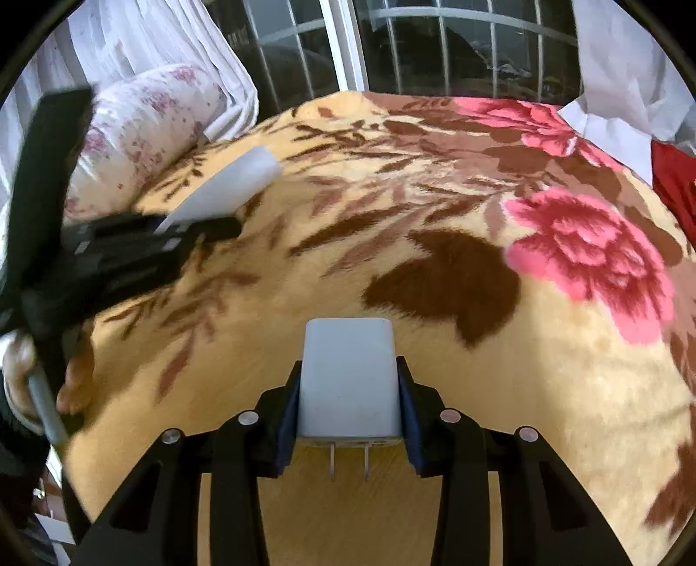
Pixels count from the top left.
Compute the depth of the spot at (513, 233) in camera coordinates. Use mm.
roughly 176 mm
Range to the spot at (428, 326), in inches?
roughly 6.0 in
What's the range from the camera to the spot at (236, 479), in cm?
roughly 5.0 cm
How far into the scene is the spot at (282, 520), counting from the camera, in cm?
roughly 9.4 cm
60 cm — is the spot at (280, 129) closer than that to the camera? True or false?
true
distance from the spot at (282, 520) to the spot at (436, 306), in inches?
roughly 5.8 in
